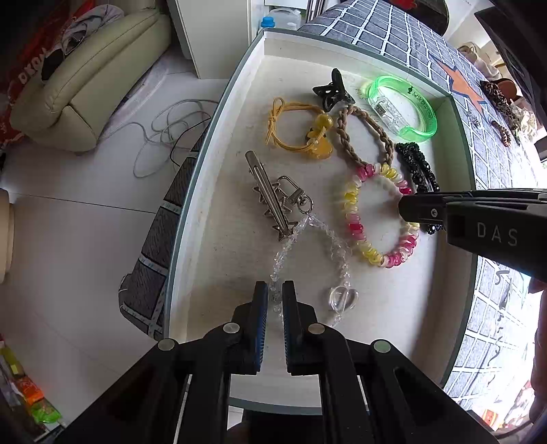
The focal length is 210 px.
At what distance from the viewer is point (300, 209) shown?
0.458 feet

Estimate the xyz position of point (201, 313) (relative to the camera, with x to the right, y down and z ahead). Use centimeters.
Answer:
(-5.1, 5.5, 13.2)

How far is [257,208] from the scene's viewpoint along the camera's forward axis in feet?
0.464

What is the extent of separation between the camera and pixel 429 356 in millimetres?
129

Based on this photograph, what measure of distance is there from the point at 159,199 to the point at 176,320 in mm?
734

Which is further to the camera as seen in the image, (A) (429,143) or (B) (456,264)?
(A) (429,143)

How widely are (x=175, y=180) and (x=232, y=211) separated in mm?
54

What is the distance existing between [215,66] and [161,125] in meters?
0.363

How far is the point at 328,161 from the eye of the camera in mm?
145

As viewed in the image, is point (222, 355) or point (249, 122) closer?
point (222, 355)

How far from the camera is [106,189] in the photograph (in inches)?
27.55

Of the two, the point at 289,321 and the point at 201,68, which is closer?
the point at 289,321

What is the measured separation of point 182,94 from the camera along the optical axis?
0.768 meters

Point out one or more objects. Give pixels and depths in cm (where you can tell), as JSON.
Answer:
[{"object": "cable", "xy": [164, 133]}, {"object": "pink-yellow spiral bracelet", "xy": [355, 218]}, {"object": "cream sofa", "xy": [95, 85]}, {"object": "white shallow box", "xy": [219, 143], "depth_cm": 13.0}, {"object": "silver clip", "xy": [266, 194], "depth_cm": 13.5}, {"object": "clear bead chain", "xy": [337, 245]}]

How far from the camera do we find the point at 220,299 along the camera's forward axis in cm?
13.3

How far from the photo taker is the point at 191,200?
0.111m

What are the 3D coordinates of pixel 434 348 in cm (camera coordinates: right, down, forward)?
(14.2, 10.3, 12.8)

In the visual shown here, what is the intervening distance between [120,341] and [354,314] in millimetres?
968
